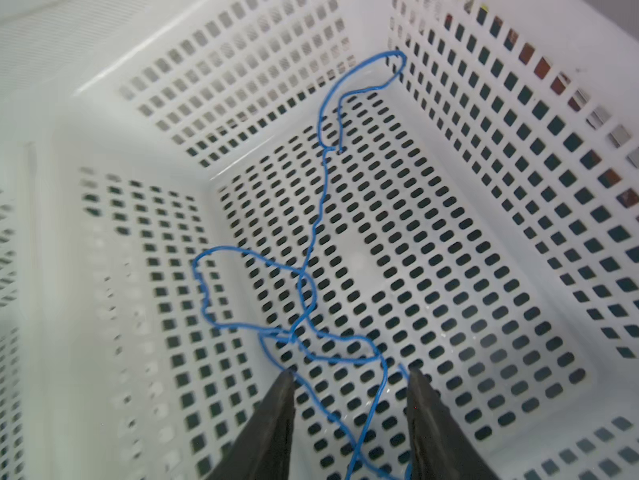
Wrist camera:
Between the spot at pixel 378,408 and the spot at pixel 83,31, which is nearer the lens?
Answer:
The spot at pixel 378,408.
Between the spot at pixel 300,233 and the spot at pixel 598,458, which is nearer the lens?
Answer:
The spot at pixel 598,458.
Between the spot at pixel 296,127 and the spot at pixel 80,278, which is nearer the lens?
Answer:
The spot at pixel 80,278.
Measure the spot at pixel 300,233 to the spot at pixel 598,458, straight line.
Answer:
~20.6 cm.
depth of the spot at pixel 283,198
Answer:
~23.1 cm.
